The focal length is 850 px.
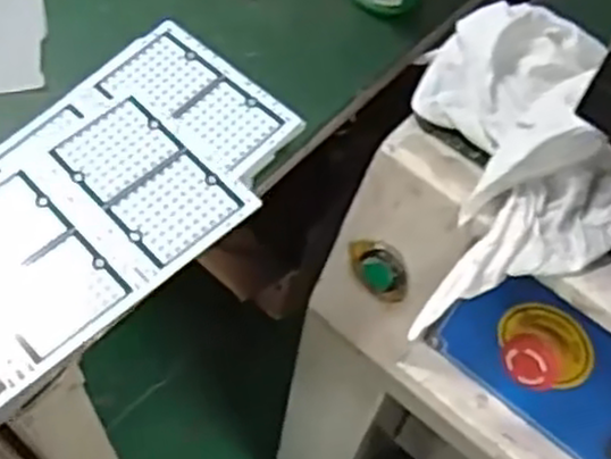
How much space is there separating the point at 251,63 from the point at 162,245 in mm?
172

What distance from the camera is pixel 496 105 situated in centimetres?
54.2

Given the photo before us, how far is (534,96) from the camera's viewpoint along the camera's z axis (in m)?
0.547

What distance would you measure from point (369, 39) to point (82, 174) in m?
0.235

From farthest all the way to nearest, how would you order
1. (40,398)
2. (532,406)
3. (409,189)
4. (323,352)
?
(323,352) → (532,406) → (409,189) → (40,398)

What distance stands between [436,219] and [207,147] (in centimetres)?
15.4

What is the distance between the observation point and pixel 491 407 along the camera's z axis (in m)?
0.623

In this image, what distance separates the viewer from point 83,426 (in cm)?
57.2

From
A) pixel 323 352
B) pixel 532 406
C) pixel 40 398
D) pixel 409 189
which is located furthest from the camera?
pixel 323 352

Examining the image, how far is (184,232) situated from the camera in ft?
1.565

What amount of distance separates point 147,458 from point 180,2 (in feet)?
2.297

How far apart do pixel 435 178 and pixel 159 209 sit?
0.175 metres

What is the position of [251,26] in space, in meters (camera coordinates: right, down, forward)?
(-0.039, -0.144, 0.603)

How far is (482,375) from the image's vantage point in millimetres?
629

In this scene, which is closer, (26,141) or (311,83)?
(26,141)

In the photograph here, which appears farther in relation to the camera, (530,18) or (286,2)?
(286,2)

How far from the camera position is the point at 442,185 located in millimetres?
539

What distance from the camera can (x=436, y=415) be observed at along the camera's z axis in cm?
63.4

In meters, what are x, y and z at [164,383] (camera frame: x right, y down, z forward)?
(-0.191, 0.208, 1.139)

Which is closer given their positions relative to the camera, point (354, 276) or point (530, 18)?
point (530, 18)

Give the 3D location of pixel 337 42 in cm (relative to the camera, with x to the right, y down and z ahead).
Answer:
(2.2, -13.2, 60.4)

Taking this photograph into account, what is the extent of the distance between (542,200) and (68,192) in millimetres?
280

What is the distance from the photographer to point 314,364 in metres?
0.734
